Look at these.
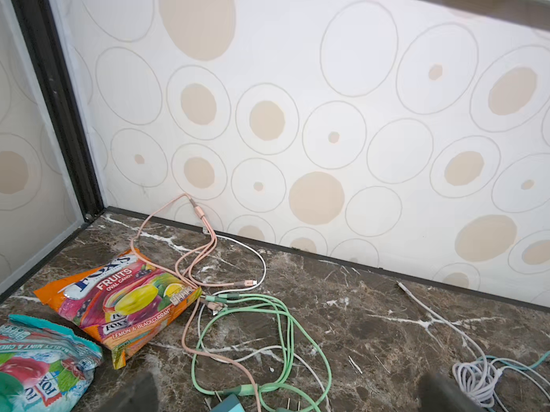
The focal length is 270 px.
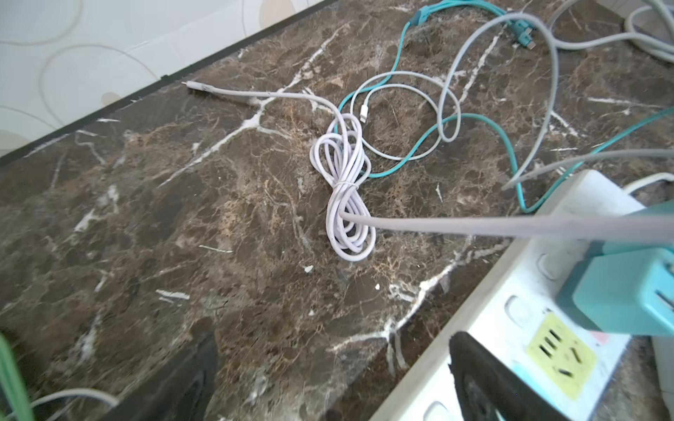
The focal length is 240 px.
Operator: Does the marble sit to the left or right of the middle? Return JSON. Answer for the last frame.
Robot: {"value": "left"}
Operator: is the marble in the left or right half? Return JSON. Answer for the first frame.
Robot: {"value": "right"}
